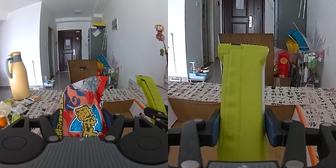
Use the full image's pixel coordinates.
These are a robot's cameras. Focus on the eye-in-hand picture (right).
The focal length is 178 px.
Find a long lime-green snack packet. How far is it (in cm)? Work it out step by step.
Position in the image: (243, 97)
Edge pixels: (221, 102), (264, 102)
Size in the image = 264 − 221 = 43 px
Physical size ≈ 3.1 cm
Depth = focal length × physical size / size in the image = 178 × 3.1 / 43 = 12.8 cm
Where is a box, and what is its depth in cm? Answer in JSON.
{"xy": [193, 109], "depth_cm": 42.2}
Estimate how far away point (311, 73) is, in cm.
202.8
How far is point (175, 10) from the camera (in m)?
2.61
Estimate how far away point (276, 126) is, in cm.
10.0
